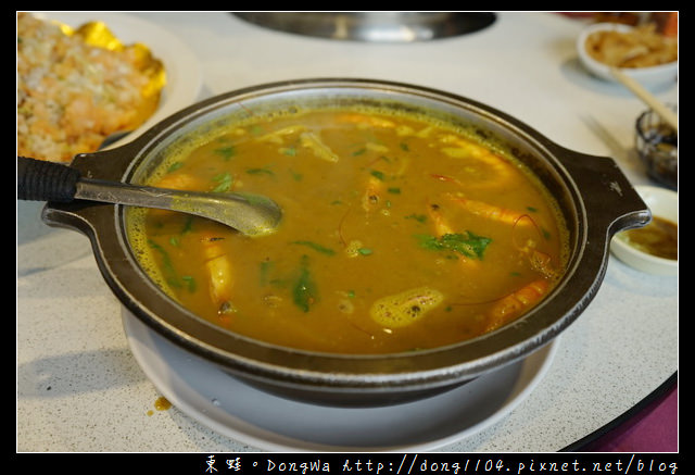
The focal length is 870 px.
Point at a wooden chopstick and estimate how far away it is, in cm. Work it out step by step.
Pixel: (646, 98)
Opposite edges: (611, 67), (677, 124)
Size in pixels = √((677 - 611)² + (124 - 67)²) = 87 px
Actual size ≈ 6.6 cm
Depth = focal length × actual size / size in pixels = 870 × 6.6 / 87 = 66.0 cm
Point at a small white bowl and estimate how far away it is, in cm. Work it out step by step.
Pixel: (631, 72)
Opposite edges: (577, 40), (672, 80)
Size in pixels = √((672 - 577)² + (80 - 40)²) = 103 px
Actual size ≈ 9.0 cm
Depth = focal length × actual size / size in pixels = 870 × 9.0 / 103 = 76.0 cm
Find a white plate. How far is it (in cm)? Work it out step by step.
Pixel: (318, 420)
Opposite edges: (159, 390), (507, 413)
Size in pixels = √((507 - 159)² + (413 - 390)²) = 349 px
Actual size ≈ 19.0 cm
Depth = focal length × actual size / size in pixels = 870 × 19.0 / 349 = 47.4 cm
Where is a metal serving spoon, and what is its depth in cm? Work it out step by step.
Pixel: (146, 196)
Opposite edges: (17, 176), (280, 217)
Size in pixels = √((280 - 17)² + (217 - 176)²) = 266 px
Actual size ≈ 14.8 cm
Depth = focal length × actual size / size in pixels = 870 × 14.8 / 266 = 48.4 cm
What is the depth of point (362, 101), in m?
0.599
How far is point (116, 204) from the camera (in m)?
0.480
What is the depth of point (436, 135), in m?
0.588
